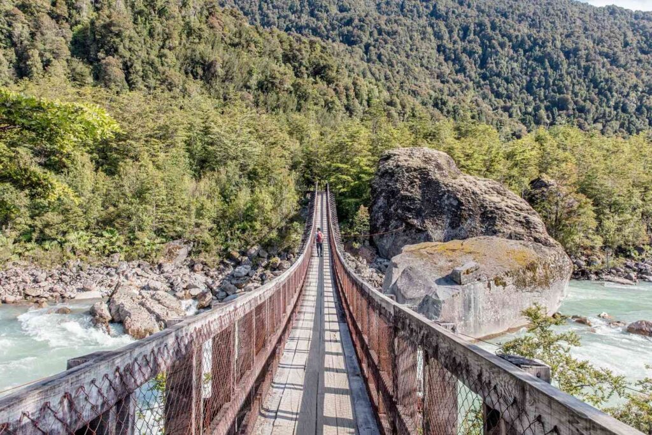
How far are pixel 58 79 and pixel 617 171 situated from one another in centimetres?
6264

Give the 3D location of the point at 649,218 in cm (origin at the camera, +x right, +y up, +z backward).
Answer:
(2765, -5, -2905)

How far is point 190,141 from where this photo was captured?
33.5 metres

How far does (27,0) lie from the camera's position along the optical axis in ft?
191

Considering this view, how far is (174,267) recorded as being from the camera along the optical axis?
20.9m

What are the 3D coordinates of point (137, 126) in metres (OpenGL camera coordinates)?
(-16.37, 7.89, -29.48)

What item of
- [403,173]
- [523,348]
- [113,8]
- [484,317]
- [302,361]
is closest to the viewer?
[302,361]

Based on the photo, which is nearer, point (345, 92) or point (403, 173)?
point (403, 173)

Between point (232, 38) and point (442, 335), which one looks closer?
point (442, 335)

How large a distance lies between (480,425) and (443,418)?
2285 mm

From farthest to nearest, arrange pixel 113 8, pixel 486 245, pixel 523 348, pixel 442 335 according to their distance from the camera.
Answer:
pixel 113 8
pixel 486 245
pixel 523 348
pixel 442 335

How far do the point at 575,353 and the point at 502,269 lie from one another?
3046 millimetres

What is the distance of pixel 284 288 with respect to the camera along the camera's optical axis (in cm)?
560

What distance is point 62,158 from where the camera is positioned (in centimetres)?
970

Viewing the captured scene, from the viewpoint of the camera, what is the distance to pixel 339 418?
347 centimetres

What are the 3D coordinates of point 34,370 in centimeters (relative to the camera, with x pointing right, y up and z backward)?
(-826, -434, -962)

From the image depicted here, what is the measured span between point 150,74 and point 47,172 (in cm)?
5973

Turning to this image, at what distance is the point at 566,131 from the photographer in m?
45.2

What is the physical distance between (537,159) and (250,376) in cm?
3577

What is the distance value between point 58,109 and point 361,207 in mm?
19399

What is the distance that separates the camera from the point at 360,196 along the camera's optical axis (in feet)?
91.4

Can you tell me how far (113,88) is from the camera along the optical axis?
4631 cm

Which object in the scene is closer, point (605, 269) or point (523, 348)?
point (523, 348)
